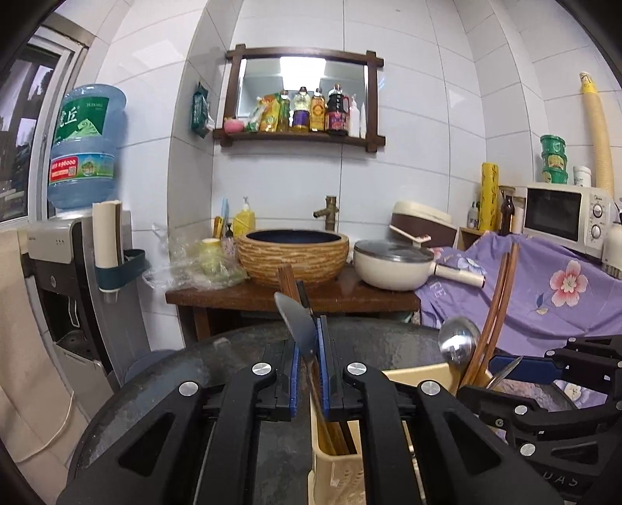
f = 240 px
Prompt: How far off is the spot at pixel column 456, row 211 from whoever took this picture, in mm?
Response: Depth: 1101 mm.

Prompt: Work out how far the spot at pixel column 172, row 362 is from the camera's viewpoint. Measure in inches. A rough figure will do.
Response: 14 in or so.

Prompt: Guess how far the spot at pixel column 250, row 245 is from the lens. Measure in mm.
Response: Looks like 689 mm.

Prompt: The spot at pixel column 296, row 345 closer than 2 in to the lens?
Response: No.

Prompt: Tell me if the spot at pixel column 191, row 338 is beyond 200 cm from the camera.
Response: No.

